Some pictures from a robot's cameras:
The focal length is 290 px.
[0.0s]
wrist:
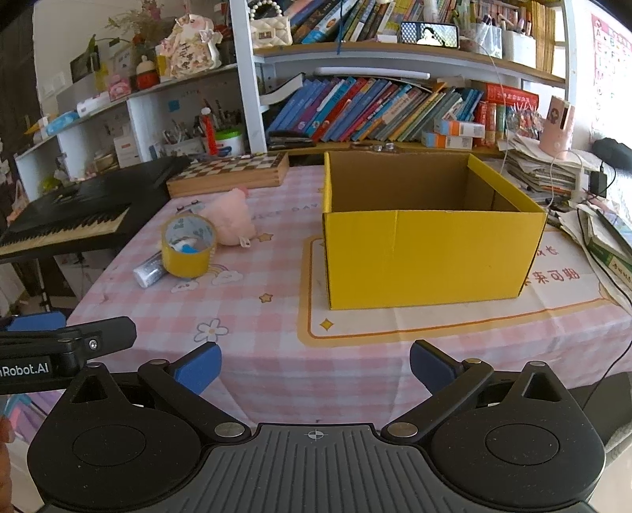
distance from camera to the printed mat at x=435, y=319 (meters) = 0.295
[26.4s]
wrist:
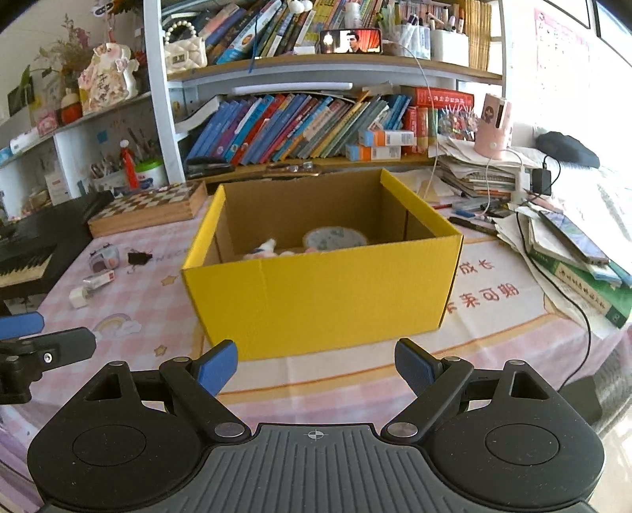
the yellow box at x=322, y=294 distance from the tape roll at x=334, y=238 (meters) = 0.184
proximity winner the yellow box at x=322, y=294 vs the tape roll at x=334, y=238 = yellow box
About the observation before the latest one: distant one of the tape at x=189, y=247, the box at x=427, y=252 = tape
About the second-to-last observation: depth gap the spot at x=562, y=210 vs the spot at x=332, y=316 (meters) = 0.150
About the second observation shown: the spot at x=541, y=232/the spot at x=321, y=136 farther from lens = spot at x=321, y=136
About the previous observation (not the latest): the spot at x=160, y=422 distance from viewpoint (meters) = 0.054
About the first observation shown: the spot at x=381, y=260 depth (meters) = 0.276
